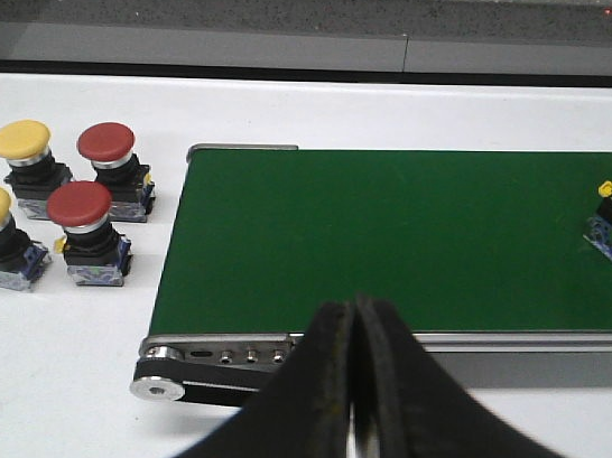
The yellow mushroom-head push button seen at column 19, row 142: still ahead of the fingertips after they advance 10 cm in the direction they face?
yes
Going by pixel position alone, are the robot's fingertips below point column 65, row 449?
No.
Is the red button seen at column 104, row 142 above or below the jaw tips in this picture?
The red button seen at column 104, row 142 appears above the jaw tips in the picture.
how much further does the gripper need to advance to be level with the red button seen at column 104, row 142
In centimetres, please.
Around 28.5 cm to go.
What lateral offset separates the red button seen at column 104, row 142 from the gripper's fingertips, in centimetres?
Just about 16.7 cm to the left.
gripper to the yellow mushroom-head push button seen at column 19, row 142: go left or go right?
Going by the photo, left.
